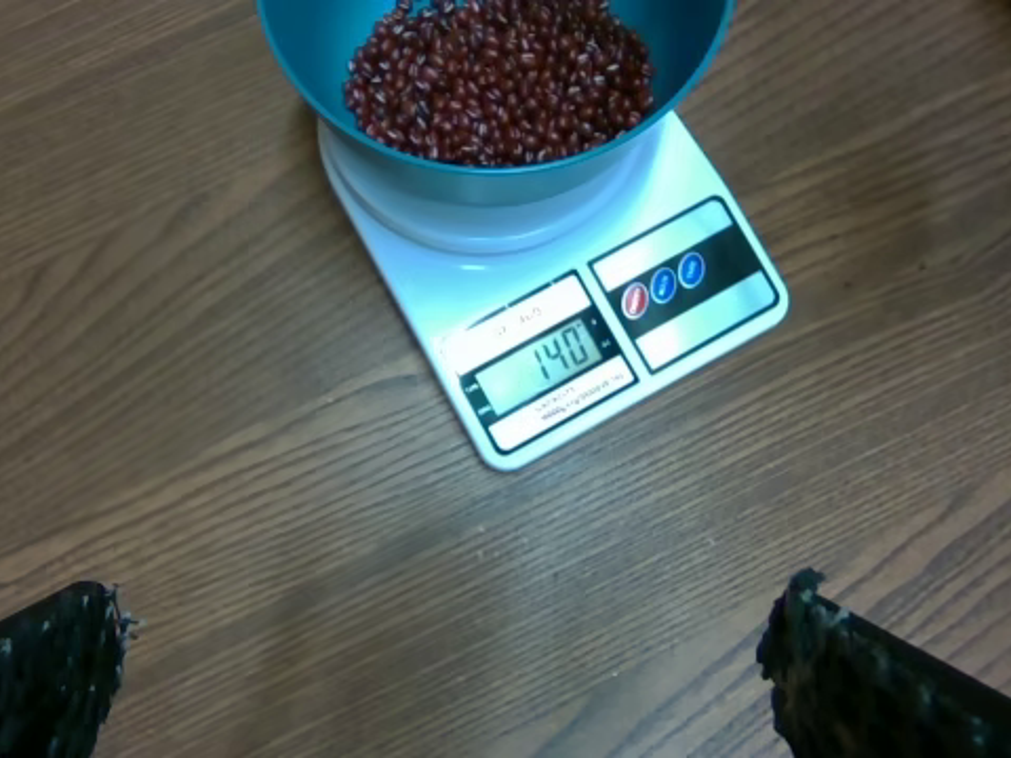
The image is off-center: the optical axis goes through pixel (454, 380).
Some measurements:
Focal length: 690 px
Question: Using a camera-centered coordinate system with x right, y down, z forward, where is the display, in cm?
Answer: [4.4, -1.0, 29.2]

